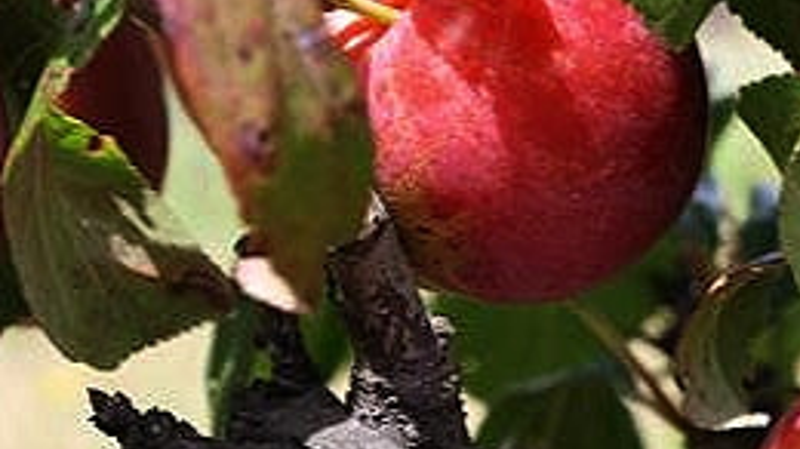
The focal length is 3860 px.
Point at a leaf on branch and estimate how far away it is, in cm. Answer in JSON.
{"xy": [727, 342], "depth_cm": 52.0}
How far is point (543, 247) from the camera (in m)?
0.481
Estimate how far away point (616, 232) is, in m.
0.485
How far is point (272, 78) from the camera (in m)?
0.387
